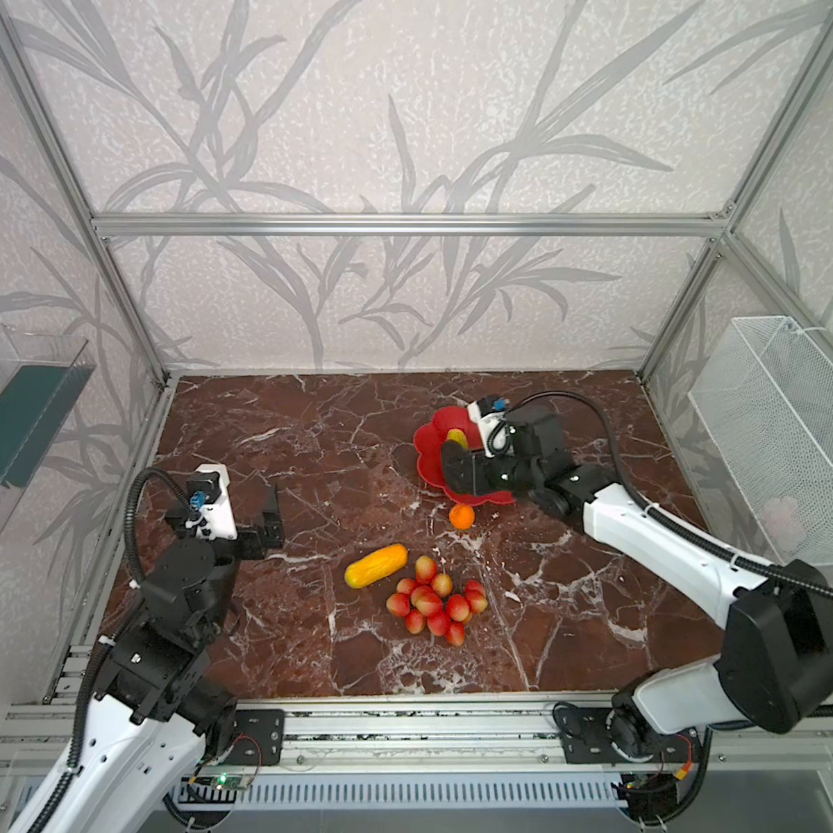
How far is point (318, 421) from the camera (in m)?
1.152
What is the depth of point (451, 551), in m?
0.951
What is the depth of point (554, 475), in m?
0.659
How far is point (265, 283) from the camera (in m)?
1.086
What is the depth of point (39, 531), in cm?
85.5
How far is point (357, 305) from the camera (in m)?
1.138
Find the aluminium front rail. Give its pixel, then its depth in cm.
(482, 734), 76.9 cm
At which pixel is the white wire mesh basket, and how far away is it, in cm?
(813, 489), 78.8 cm
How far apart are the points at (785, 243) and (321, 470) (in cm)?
93.0
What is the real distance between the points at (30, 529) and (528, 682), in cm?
84.2
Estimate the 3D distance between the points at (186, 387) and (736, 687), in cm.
113.7
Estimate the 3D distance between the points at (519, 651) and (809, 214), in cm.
84.3
